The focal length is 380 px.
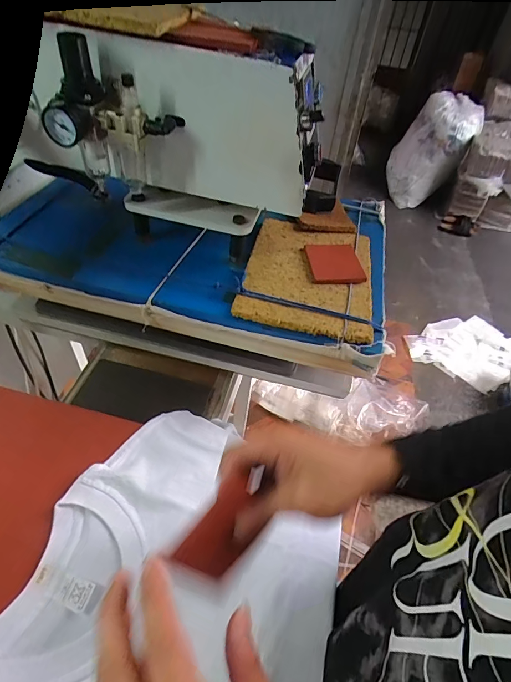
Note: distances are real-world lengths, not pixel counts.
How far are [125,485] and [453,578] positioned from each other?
344mm

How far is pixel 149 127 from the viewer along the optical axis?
42.7cm

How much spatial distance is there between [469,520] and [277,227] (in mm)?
508

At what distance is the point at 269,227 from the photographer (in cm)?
63.5

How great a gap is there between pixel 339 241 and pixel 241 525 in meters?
0.472

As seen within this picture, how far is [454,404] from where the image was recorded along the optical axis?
71.00 inches

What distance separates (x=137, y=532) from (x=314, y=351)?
0.970 ft

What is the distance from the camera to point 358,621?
32.3 cm

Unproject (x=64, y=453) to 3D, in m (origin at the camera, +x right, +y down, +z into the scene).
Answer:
(-0.237, 0.140, 0.468)

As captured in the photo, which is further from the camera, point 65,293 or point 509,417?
point 65,293

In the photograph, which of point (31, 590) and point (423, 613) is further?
point (31, 590)

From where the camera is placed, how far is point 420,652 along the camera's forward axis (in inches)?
9.07

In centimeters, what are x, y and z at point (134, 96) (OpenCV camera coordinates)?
(-13.2, -26.8, 41.4)

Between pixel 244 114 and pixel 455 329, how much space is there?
211.6cm

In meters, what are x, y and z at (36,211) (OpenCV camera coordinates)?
(-0.343, -0.203, 0.593)

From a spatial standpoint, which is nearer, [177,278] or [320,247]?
[177,278]

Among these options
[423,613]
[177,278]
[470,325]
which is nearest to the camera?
[423,613]

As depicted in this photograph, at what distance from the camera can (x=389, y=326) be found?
208.8 centimetres

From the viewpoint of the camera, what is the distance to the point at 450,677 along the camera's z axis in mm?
205

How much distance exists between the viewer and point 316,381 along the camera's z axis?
60.6cm

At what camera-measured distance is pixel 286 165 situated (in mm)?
450

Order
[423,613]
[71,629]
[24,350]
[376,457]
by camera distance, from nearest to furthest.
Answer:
1. [423,613]
2. [376,457]
3. [71,629]
4. [24,350]
